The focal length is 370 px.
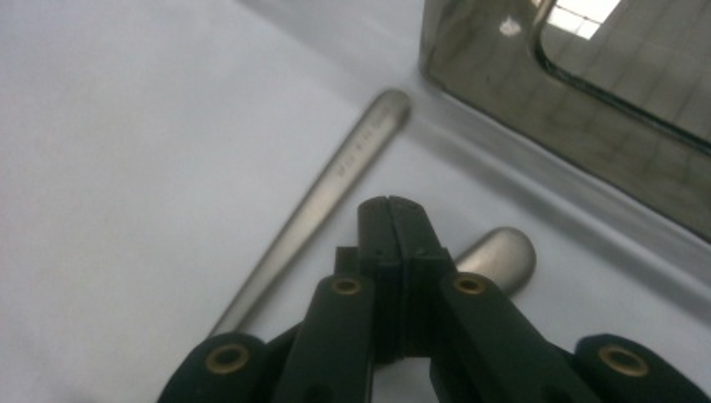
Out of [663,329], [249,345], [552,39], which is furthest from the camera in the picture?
[552,39]

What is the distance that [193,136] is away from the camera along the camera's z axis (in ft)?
0.430

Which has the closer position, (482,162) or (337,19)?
(482,162)

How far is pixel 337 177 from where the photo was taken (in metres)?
0.121

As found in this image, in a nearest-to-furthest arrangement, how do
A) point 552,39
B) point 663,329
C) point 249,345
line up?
point 249,345, point 663,329, point 552,39

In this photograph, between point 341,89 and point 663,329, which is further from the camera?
point 341,89

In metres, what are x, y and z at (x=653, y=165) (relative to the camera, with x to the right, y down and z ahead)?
(0.077, -0.009, 0.094)

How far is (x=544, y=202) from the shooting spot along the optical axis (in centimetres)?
11.3

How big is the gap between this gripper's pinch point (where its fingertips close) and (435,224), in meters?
0.016

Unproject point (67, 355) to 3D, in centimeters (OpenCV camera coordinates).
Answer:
(-8.7, 4.7, 11.0)

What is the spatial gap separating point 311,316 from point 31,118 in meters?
0.150

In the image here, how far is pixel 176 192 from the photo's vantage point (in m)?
0.125

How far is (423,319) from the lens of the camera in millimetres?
75

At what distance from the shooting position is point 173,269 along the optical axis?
0.381 ft

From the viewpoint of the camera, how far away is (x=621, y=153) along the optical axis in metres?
0.098

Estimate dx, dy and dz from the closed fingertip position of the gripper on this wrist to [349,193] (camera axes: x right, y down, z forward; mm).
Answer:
(-11, -9, 7)

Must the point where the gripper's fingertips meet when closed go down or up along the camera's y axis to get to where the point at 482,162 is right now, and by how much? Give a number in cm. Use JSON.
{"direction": "up", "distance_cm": 1.9}

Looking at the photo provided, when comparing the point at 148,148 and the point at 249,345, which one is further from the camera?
the point at 148,148

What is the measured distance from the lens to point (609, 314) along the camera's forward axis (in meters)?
0.102

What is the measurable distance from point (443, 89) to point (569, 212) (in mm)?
57

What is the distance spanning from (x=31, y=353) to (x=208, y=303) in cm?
5.6

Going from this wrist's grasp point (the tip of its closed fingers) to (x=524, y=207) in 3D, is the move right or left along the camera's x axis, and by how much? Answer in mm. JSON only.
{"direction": "right", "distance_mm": 44}

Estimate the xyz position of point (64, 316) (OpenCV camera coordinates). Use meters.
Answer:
(-0.092, 0.036, 0.114)

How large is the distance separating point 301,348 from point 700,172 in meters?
0.101

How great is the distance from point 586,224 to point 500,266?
0.030m

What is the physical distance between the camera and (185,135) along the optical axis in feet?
0.432

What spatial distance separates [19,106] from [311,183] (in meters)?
0.122
